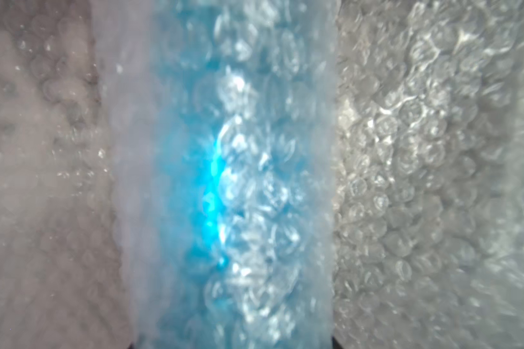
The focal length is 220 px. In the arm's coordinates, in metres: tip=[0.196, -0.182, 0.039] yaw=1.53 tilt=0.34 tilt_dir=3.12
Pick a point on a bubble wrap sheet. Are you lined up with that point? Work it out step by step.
Bubble wrap sheet: pixel (30, 324)
Where the gripper would land: (235, 279)
Offset right in the picture: about -0.123 m
Offset up in the picture: about -0.027 m
Picture right, in the arm's axes = (cos(yaw), sin(yaw)) = (cos(1.53), sin(1.53)) = (0.041, 0.999)
Picture up, in the arm's axes = (-sin(yaw), cos(yaw)) = (-0.999, 0.041)
Move = offset right * picture right + offset up * picture up = -0.123 * (0.041, 0.999) + (-0.027) * (-0.999, 0.041) = (0.022, -0.124) m
Target = tip + move = (0.196, -0.182) + (0.022, -0.124) = (0.218, -0.306) m
Length of the move = sqrt(0.022^2 + (-0.124)^2) = 0.126 m
Lined up (within 0.02 m)? 0.126 >= 0.02, so no
